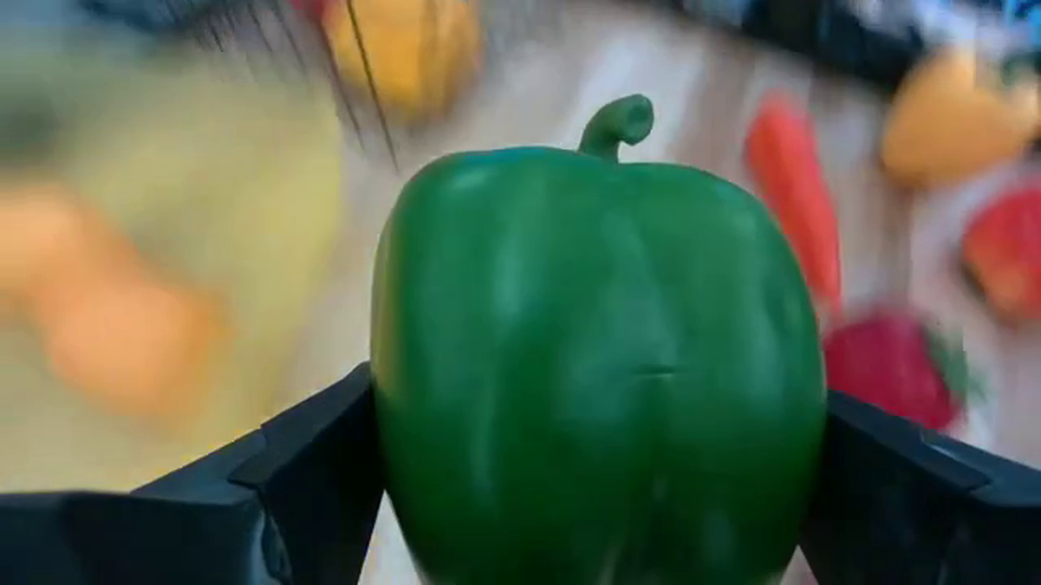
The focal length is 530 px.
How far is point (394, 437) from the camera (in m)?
0.079
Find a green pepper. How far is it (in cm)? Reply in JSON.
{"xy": [597, 364], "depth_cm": 6.9}
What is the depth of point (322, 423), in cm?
7.7
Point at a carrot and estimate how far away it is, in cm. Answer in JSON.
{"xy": [783, 161], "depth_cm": 32.7}
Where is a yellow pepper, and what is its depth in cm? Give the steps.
Location: (963, 114)
Endpoints: (960, 49), (960, 181)
Size in the image = 181 - 49 = 132 px
Actual size ≈ 8.1 cm
Distance from the camera = focal length · actual size / size in the image = 530 · 8.1 / 132 = 32.5 cm
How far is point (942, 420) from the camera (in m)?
0.217
